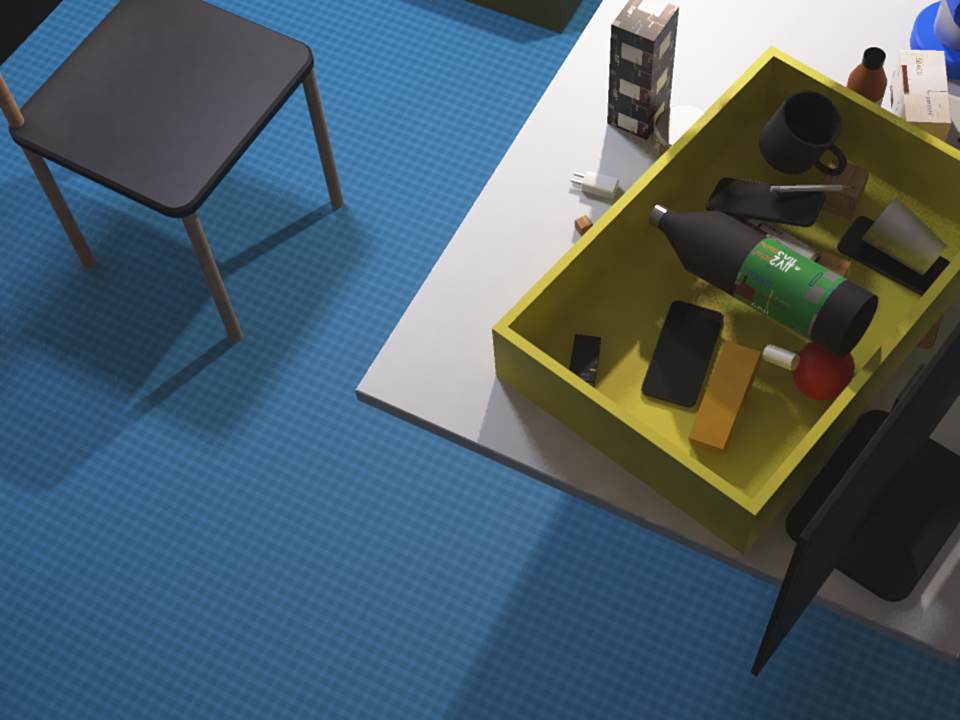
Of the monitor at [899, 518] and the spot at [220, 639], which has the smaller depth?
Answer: monitor at [899, 518]
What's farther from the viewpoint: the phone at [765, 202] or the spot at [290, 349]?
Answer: spot at [290, 349]
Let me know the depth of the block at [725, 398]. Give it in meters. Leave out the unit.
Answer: 1.79
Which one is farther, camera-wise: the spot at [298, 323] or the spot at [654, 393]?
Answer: spot at [298, 323]
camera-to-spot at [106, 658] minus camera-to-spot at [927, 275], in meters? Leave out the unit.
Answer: 0.64
